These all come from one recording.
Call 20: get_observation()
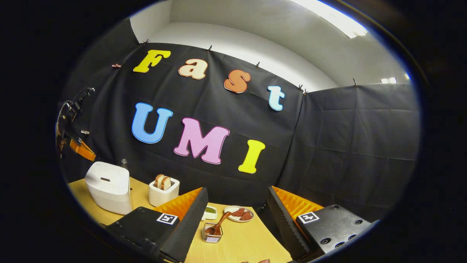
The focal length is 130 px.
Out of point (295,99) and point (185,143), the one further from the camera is point (295,99).
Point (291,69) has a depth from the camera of 178.0 centimetres.
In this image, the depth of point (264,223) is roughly 82.7 centimetres.
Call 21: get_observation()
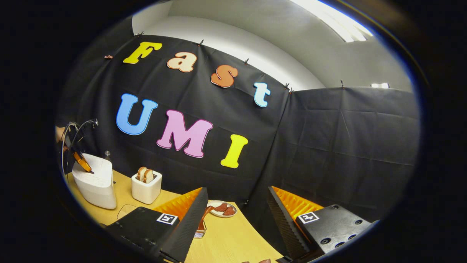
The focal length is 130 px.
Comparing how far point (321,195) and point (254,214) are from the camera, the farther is point (254,214).
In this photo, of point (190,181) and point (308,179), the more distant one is point (190,181).
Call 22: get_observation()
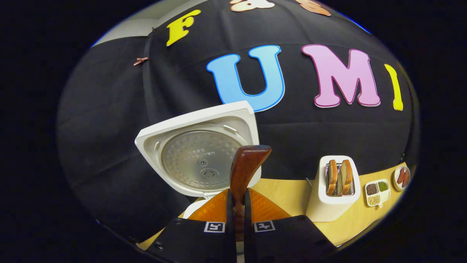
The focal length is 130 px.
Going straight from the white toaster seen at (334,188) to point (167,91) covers 84.9 centimetres.
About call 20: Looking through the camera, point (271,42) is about 170.7 centimetres away.
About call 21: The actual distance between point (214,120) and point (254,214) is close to 102.3 centimetres.
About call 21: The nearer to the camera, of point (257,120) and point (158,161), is point (158,161).
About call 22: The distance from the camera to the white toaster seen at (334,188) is 19.1 centimetres.
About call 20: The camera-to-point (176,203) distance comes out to 9.6 centimetres.
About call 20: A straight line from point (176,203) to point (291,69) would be 242.2 centimetres long.
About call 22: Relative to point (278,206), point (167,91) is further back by 51.2 centimetres.
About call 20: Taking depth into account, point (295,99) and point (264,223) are 145.1 centimetres apart.
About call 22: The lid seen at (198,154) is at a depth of 22.4 centimetres.
